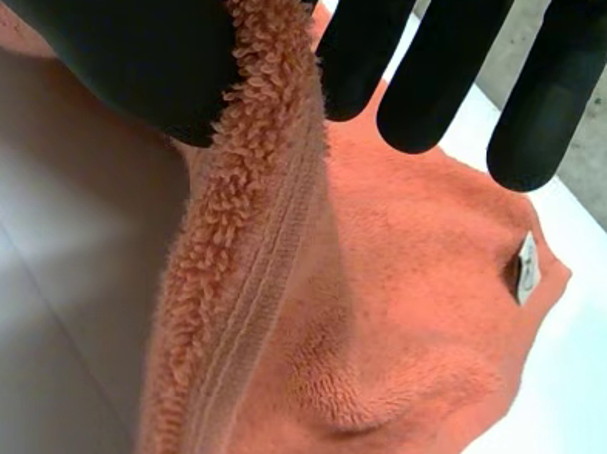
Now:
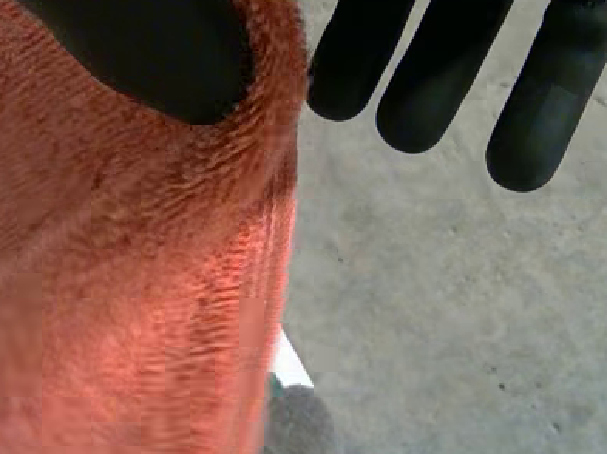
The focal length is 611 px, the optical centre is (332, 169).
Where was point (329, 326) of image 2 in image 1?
out of view
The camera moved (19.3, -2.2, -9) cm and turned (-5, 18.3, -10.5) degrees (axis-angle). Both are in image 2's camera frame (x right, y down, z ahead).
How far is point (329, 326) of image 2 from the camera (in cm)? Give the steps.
Same point in image 1: out of view, so can't triangulate
Depth: about 73.5 cm
